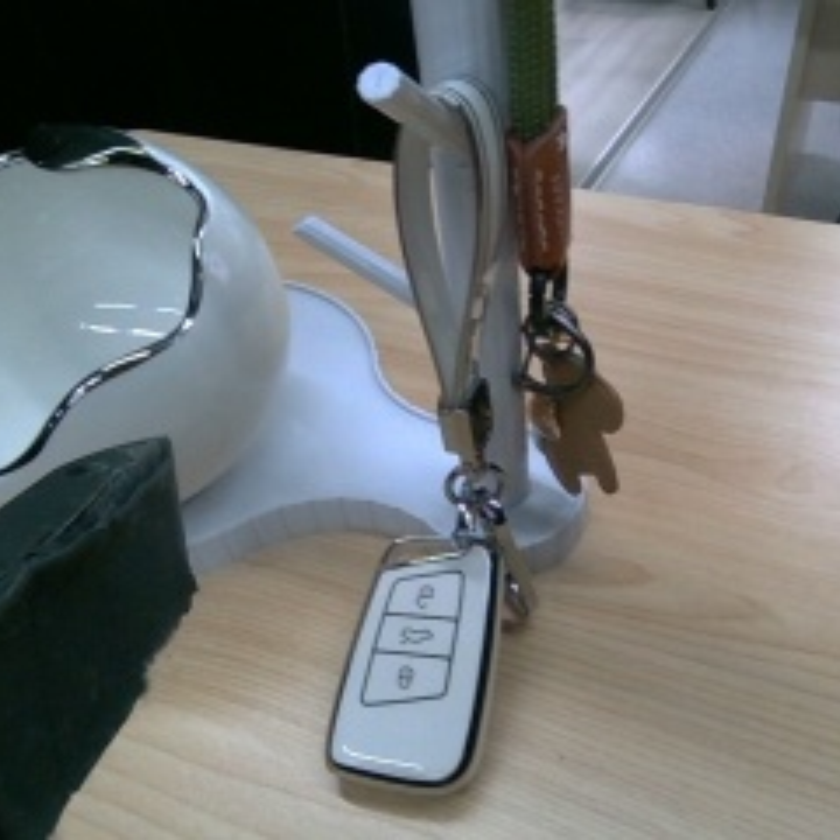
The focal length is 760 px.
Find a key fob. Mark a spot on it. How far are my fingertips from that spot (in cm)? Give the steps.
Where the fingertips would meet: at (555, 463), depth ≈ 11.2 cm
Key fob: at (418, 677), depth ≈ 19.7 cm
Forward = object depth - fingertip depth = 19.7 - 11.2 = 8.5 cm
Right of the fingertips ≈ -2.9 cm
Down from the fingertips ≈ 6.0 cm
Total distance = √(forward² + right² + down²) = √(8.5² + (-2.9)² + 6.0²) = 10.8 cm
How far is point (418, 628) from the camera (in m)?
0.203
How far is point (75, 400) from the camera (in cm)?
19.0
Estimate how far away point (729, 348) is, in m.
0.324
